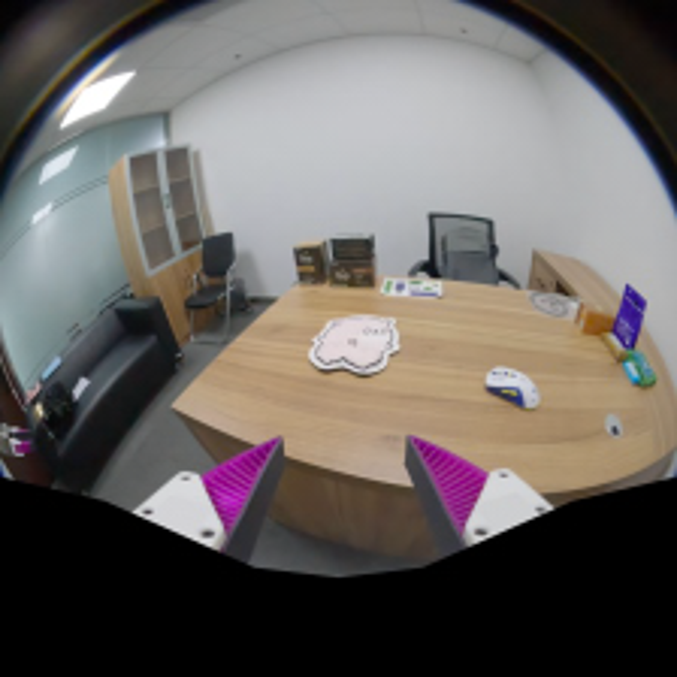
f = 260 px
Operator: Estimate the distance between the camera and the wooden cabinet at (167, 219). Measure in cm. Number only.
Robot: 174
Operator: I'm trying to figure out if the white computer mouse at (515, 385) or the spot at pixel (515, 506) is closer to the camera. Which?
Robot: spot at pixel (515, 506)
Operator: What is the Euclidean distance between the large wooden table at (394, 394) and the white computer mouse at (515, 385)? Measure in cm. Number only.
Robot: 23
Operator: For this image, is the large wooden table at (394, 394) less than 89cm away from the camera?
Robot: yes
